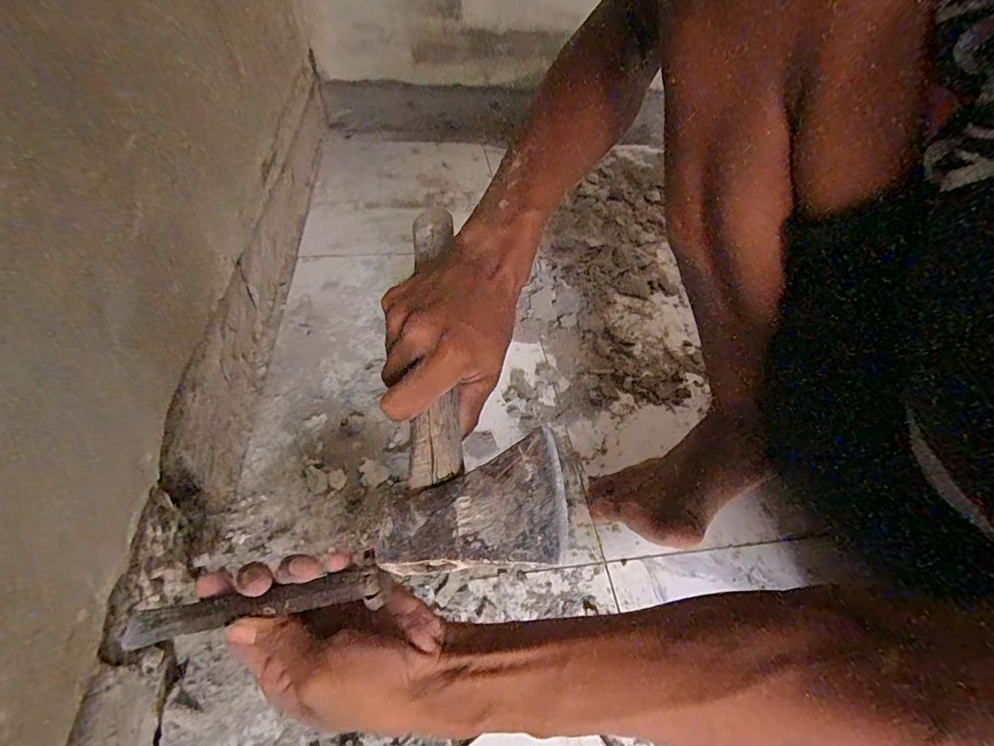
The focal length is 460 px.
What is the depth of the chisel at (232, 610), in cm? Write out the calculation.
Endpoints: (121, 634), (378, 576)
Actual size: about 14.8 cm
Size in the image = sqrt((378 - 121)^2 + (634 - 576)^2) = 263 px
Depth = focal length * actual size / size in the image = 460 * 14.8 / 263 = 25.9 cm
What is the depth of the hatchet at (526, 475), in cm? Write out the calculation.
Endpoints: (445, 209), (395, 573)
Actual size: about 23.4 cm
Size in the image = sqrt((445 - 395)^2 + (573 - 209)^2) = 367 px
Depth = focal length * actual size / size in the image = 460 * 23.4 / 367 = 29.3 cm
